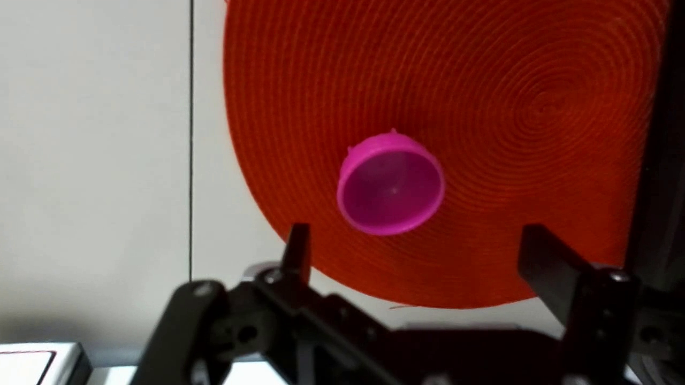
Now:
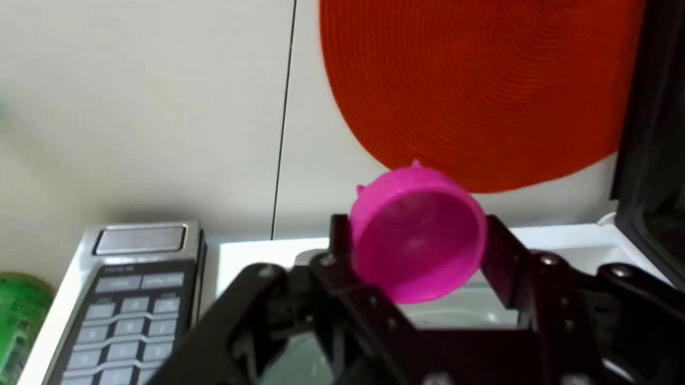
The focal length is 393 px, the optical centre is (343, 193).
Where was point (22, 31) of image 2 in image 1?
out of view
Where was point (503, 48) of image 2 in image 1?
[472, 151]
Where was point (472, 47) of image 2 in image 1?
[431, 148]
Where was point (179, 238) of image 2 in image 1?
[42, 368]
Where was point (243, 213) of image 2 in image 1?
[151, 322]
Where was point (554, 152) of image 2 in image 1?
hidden
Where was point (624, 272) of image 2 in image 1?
on the gripper
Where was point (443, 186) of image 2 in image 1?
moved
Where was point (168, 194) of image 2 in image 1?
[50, 301]
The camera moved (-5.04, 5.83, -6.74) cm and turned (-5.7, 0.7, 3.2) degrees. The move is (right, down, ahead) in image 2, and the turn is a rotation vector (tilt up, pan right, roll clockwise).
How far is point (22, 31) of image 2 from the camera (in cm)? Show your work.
In image 1: out of view, so can't triangulate
Depth by eye ≈ 24.8 cm
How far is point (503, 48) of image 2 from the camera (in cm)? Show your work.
In image 1: (472, 151)
Lens distortion: small
Without the rotation = (472, 151) rotated by (5.7, -0.7, -3.2) degrees = (465, 104)
Disparity in y = 104 - 48 = 56 px
Pixels from centre = 104 - 193 = -89 px
Depth = (focal length * move down - pixels from centre * move ahead) / disparity = (393 * 5.83 - (-89) * (-6.74)) / 56 = (2291.19 - 599.86) / 56 = 1691.33 / 56 = 30.2 cm
